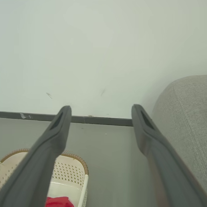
From the viewpoint of this photo, the spot at [199, 79] is 15 inches away.
Going straight from the seat seen at [197, 123] to the grey floor seen at [108, 167] covers 16 inches.
The image puts the spot at [54, 31] at a depth of 20 inches.
The seat seen at [197, 123] appears at a camera distance of 11 inches.
